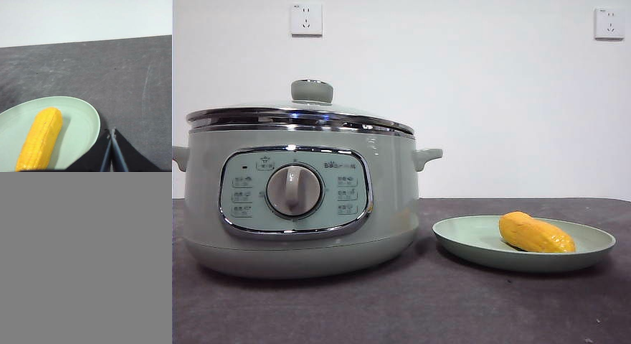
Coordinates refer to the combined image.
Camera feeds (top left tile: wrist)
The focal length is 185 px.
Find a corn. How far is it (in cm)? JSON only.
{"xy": [40, 138], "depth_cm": 25.6}
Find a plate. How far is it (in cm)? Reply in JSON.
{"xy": [80, 123], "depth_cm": 32.5}
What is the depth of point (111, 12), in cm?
70.0
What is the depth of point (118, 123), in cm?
32.5
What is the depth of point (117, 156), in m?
0.098
